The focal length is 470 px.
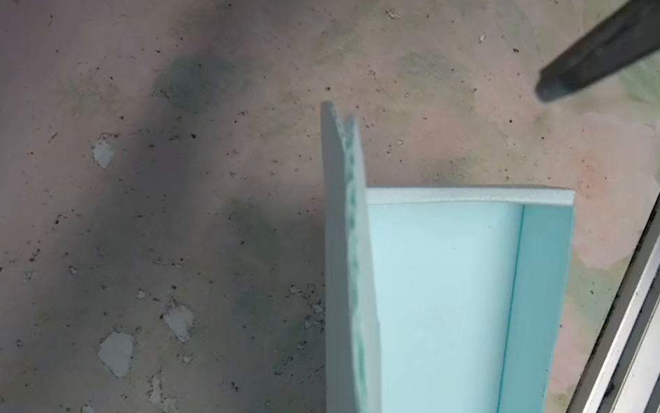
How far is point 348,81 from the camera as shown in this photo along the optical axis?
0.299m

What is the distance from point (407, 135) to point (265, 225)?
0.100m

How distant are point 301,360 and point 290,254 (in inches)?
2.24

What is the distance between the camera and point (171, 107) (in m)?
0.287

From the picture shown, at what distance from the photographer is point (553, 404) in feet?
0.881

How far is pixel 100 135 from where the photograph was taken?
11.06 inches

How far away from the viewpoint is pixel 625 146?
308mm

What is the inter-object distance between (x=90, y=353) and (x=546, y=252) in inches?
9.65

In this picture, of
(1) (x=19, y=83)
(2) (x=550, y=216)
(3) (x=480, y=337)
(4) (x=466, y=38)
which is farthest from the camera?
(4) (x=466, y=38)

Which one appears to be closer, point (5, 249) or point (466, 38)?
point (5, 249)

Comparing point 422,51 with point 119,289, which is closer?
point 119,289

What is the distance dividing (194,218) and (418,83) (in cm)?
15.3

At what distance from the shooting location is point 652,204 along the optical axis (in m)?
0.301

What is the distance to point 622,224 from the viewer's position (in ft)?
0.973

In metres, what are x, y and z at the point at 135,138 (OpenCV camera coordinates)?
(-0.106, -0.032, 0.282)

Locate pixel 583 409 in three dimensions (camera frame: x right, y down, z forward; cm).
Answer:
(15.9, 11.9, 26.8)

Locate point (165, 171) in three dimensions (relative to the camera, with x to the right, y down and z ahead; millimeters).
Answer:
(-90, -15, 279)

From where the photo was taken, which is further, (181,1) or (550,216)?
(181,1)

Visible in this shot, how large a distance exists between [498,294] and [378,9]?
0.583ft

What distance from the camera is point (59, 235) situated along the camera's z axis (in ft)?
0.879

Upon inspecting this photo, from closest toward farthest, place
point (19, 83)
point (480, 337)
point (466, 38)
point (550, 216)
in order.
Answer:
point (550, 216) → point (480, 337) → point (19, 83) → point (466, 38)

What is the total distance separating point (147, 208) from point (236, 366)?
0.095m

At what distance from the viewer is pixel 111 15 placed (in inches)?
11.63
